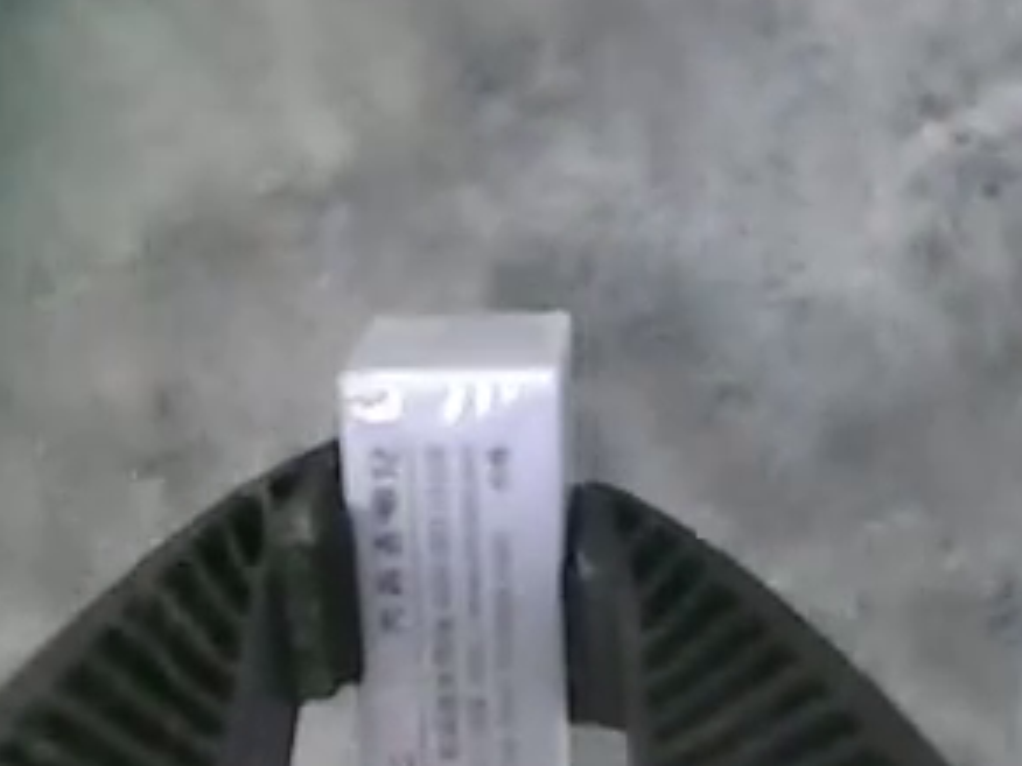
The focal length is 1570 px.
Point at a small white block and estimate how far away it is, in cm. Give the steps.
Location: (456, 750)
Endpoints: (361, 706), (564, 704)
Size in pixels = sqrt((564 - 361)**2 + (706 - 704)**2) = 203 px
True size ~ 1.6 cm
Distance from the camera = focal length * true size / size in pixels = 1570 * 1.6 / 203 = 12.4 cm
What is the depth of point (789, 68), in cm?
14.4
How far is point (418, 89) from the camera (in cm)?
14.3
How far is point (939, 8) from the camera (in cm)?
14.4
